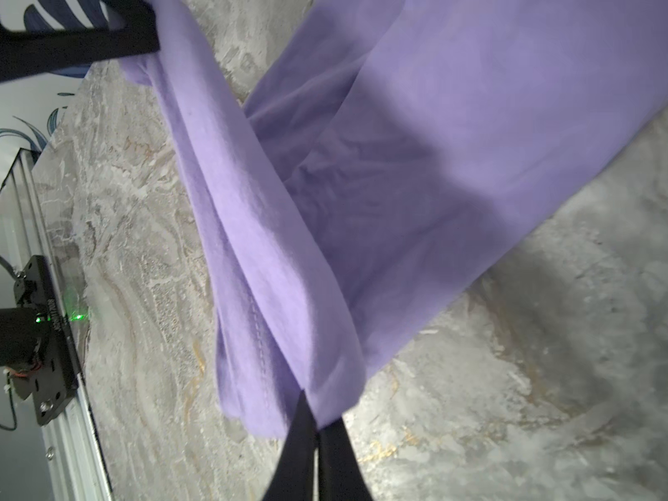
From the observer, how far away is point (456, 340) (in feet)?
0.54

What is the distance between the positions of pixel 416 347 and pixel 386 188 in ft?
0.31

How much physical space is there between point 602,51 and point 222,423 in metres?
0.32

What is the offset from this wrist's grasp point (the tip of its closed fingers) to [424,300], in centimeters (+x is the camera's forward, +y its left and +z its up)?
(7.3, -5.8, 2.1)

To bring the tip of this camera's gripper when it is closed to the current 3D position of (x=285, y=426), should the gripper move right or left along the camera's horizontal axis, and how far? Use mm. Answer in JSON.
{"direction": "left", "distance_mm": 19}

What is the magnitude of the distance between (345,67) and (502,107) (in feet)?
0.35

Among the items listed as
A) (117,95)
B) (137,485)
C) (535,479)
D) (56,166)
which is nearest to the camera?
(535,479)

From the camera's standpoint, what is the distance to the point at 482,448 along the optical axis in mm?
157

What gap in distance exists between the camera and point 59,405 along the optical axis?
0.30m

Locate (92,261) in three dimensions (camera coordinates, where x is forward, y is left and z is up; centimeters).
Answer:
(32.0, 28.9, -1.2)

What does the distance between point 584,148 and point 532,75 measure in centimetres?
4.5

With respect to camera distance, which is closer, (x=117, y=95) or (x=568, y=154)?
(x=568, y=154)

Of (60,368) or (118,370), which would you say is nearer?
(118,370)

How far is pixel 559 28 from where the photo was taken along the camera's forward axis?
0.15m

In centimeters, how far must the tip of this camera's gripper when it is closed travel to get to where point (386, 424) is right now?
10.1

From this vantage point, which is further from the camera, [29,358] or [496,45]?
[29,358]

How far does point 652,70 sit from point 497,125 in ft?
0.20

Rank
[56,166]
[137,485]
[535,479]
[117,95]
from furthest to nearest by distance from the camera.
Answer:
[56,166] → [117,95] → [137,485] → [535,479]

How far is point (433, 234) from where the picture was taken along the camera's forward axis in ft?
0.56

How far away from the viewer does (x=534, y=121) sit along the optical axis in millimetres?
154

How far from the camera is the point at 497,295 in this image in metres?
0.16

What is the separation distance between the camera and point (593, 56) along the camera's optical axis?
0.471ft

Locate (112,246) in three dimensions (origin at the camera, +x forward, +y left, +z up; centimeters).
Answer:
(30.6, 25.4, 0.4)

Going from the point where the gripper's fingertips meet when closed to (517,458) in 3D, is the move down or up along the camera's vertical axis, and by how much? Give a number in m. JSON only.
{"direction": "down", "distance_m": 0.050}

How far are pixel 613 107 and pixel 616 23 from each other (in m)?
0.04

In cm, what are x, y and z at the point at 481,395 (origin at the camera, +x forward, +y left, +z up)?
(15.9, -8.0, -7.3)

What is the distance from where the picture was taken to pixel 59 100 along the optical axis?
1.345 ft
